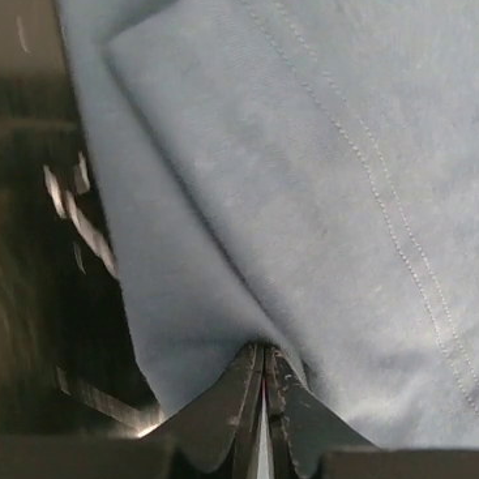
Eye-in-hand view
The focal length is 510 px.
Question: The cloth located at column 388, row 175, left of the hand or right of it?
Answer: right

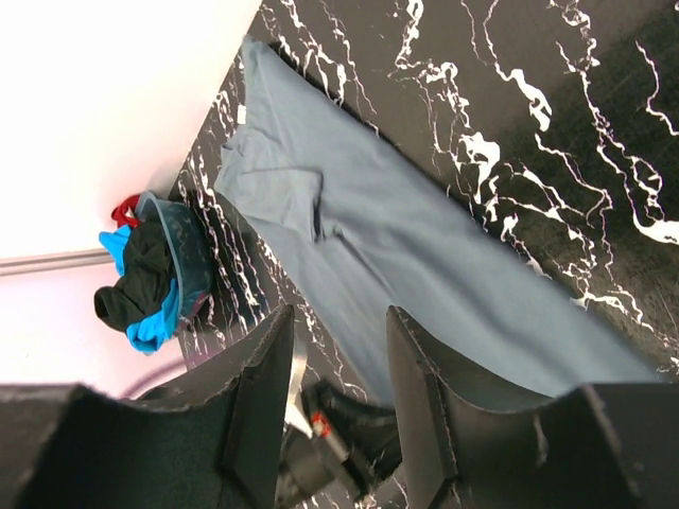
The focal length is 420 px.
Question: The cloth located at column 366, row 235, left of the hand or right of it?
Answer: right

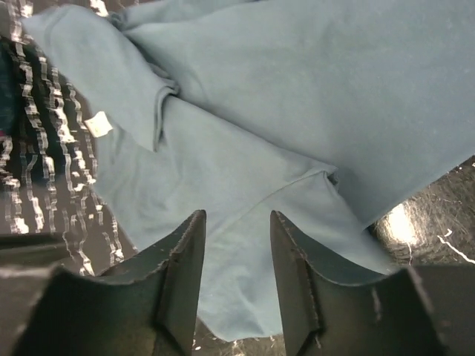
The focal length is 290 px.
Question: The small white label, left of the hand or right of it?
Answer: left

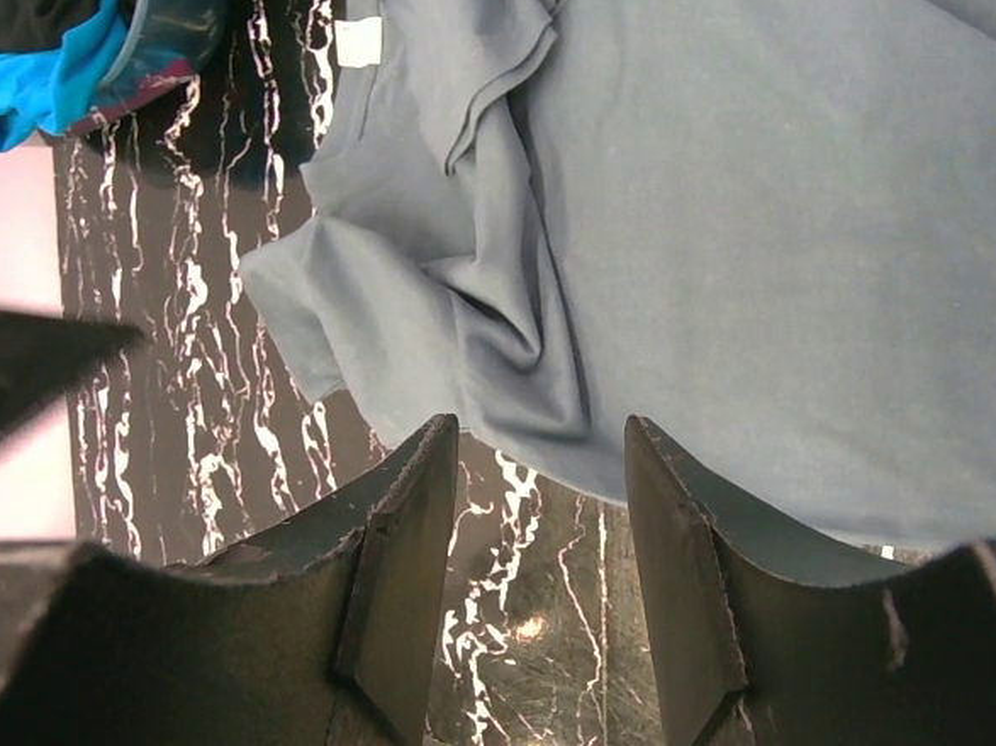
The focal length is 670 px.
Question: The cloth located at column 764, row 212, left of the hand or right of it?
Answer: right

